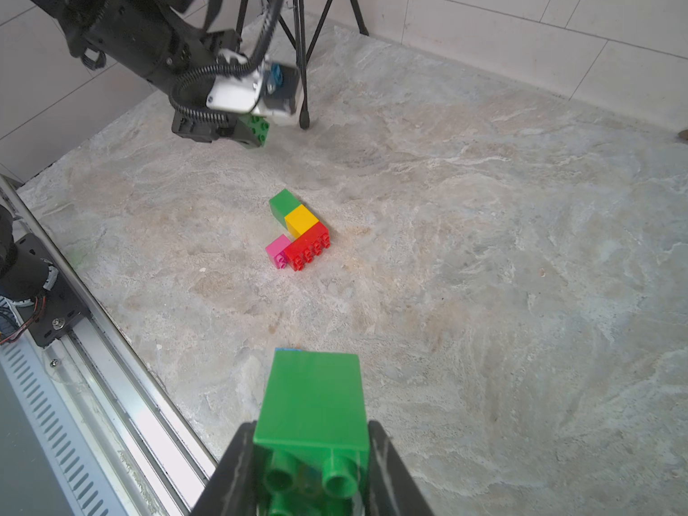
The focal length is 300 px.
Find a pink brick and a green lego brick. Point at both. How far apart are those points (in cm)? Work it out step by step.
Pink brick: pixel (277, 247), depth ≈ 39.7 cm
Green lego brick: pixel (313, 428), depth ≈ 8.4 cm
Gap across the image ≈ 7.3 cm
Depth gap = 39.7 - 8.4 = 31.3 cm
Straight-line distance = sqrt(gap across the image^2 + depth gap^2) = sqrt(7.3^2 + 31.3^2) = 32.1 cm
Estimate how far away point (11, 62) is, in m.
0.54
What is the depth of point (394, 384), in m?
0.33
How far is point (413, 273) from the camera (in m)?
0.39
